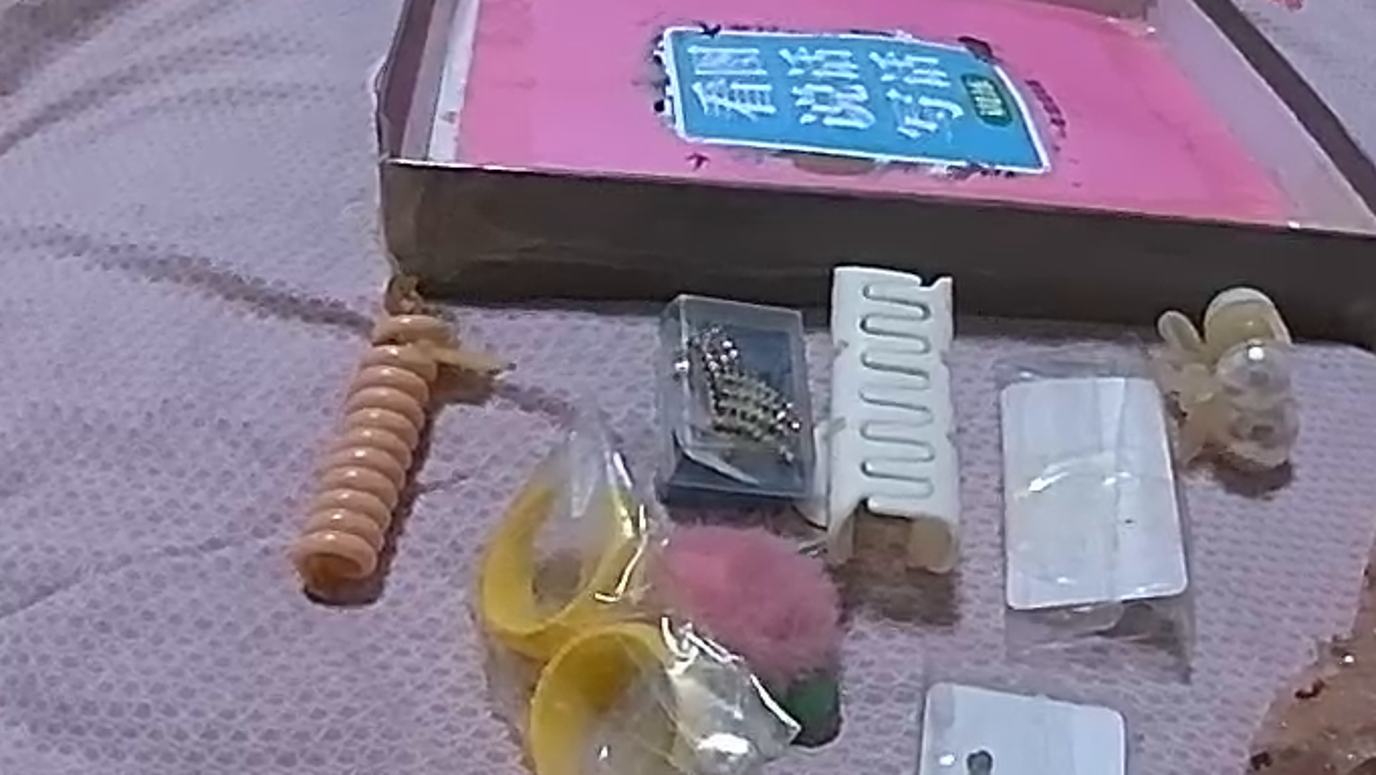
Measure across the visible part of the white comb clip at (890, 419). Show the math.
Real size ≈ 2.7 cm
Opposite edges: (826, 419), (953, 419)
Apparent size = 953 - 826 = 127 px
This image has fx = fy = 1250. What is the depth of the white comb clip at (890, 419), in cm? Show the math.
Depth = focal length * real size / apparent size = 1250 * 2.7 / 127 = 26.6 cm
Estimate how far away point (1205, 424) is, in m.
0.301
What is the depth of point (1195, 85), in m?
0.461
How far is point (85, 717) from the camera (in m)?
0.217
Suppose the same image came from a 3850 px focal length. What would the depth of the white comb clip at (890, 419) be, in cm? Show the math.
Depth = focal length * real size / apparent size = 3850 * 2.7 / 127 = 81.9 cm
